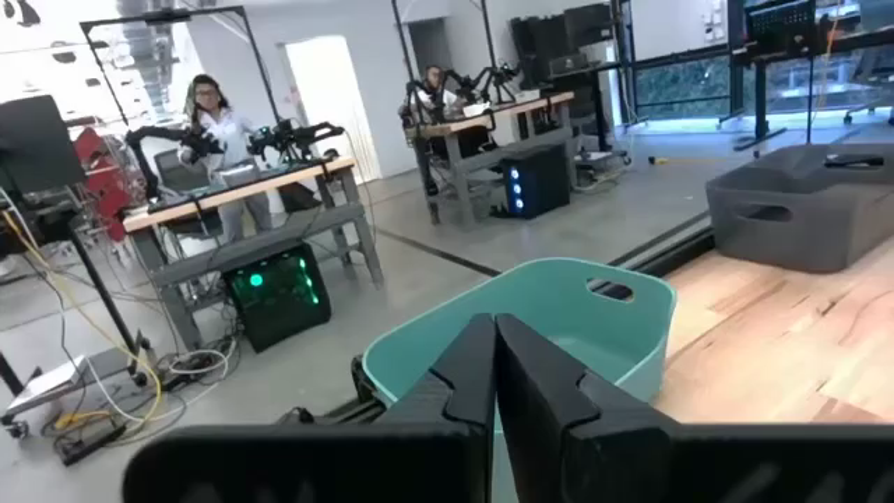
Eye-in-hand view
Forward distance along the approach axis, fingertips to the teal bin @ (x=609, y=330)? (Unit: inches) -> 9.5 in
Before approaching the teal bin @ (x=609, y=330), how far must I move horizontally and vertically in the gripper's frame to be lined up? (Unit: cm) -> 12.3 cm to the right, 13.4 cm down
